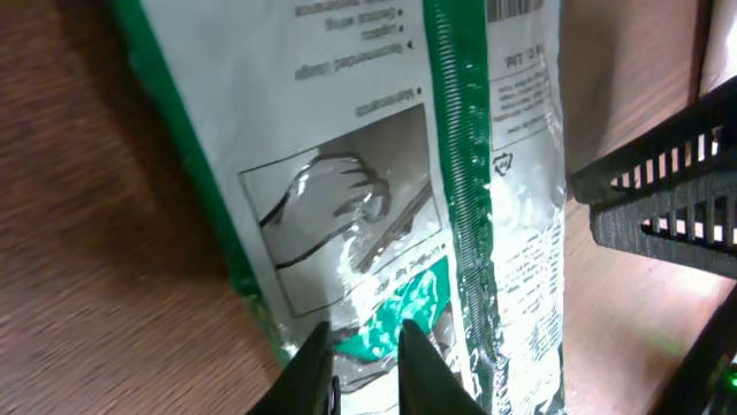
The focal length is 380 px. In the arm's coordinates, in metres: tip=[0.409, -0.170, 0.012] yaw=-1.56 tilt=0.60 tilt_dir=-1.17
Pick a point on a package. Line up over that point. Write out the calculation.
Package: at (362, 111)
Spot straight below the gripper: (349, 324)
Gap right in the image ≈ 0.004 m
Gap up in the image ≈ 0.056 m
Image right, in the arm's axes = (cos(yaw), sin(yaw)) = (cos(-1.56), sin(-1.56)) = (0.011, -1.000)
Image up, in the arm's axes = (-sin(yaw), cos(yaw)) = (1.000, 0.011)
Move = gap right × image right + gap up × image up = 0.004 × (0.011, -1.000) + 0.056 × (1.000, 0.011) = (0.056, -0.003) m
Target = tip + move = (0.409, -0.170) + (0.056, -0.003) = (0.465, -0.173) m
Length of the move = √(0.056² + (-0.003)²) = 0.056 m
Already lined up (within 0.02 m)? 0.056 ≥ 0.02, so no
